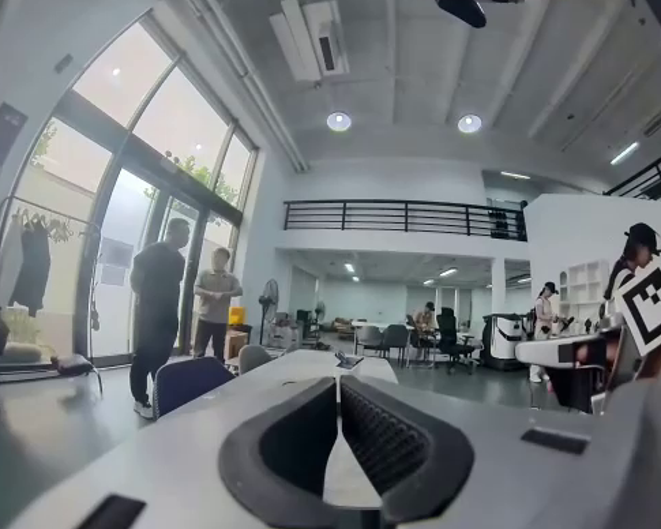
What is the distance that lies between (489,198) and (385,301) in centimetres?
459.7

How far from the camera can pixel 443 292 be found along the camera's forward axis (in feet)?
18.448

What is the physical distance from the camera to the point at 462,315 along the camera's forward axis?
17.717ft

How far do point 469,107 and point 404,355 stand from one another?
239.17 inches

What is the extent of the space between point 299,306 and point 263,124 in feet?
16.339

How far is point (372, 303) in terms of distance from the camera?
20.239 ft

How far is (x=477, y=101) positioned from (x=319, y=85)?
379.6cm

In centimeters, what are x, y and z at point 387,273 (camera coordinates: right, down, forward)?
(170.1, 26.1, 597.2)

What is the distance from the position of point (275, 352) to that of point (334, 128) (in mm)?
4656

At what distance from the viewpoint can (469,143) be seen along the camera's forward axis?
14.512 feet

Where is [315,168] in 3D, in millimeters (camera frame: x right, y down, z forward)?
(-416, -2645, 5380)

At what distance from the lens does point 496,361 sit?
2.891m

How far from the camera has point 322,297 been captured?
649.1 centimetres

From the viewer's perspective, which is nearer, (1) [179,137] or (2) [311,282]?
(1) [179,137]

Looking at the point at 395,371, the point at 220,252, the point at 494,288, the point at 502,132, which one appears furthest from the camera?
the point at 502,132

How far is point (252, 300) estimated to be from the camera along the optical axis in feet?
13.345

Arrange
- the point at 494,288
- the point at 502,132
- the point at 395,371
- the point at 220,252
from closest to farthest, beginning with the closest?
the point at 220,252
the point at 395,371
the point at 494,288
the point at 502,132

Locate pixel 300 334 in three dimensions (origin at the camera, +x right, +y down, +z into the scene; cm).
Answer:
(-76.5, 178.2, 502.2)

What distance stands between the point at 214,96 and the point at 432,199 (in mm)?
4984

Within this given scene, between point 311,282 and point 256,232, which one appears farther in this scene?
point 311,282

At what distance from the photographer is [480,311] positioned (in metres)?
5.132

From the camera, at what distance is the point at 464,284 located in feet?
17.837

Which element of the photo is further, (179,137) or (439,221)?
(439,221)
